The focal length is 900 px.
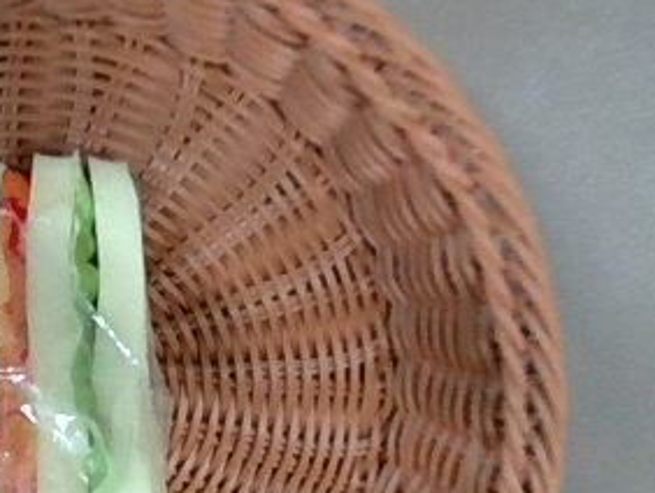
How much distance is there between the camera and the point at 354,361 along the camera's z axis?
27.8 cm

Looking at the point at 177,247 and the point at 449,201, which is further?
the point at 177,247

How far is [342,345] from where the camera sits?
27.8cm

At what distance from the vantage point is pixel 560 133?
11.05 inches

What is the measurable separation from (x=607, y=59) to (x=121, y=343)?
16.5 cm

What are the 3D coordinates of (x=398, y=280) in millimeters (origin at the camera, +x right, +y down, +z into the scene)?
(19, 10, 268)

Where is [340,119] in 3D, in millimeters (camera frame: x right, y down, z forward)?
(3, -34, 243)

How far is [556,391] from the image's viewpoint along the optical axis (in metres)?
0.24

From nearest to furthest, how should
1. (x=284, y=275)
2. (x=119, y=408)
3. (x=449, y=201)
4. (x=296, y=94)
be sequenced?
(x=119, y=408) → (x=449, y=201) → (x=296, y=94) → (x=284, y=275)

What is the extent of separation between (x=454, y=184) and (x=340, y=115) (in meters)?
0.04

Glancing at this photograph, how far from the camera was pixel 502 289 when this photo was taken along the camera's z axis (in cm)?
23.0

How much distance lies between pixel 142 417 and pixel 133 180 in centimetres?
7.9

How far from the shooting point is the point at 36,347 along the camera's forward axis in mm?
208

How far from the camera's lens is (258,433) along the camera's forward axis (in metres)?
0.28

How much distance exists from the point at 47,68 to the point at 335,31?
0.300 feet

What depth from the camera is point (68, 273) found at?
0.22m

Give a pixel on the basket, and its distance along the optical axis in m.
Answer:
[375,247], 0.271 m

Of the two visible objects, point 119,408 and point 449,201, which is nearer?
point 119,408

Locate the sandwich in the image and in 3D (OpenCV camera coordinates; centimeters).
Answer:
[52, 456], at (-6.2, 4.7, 19.7)
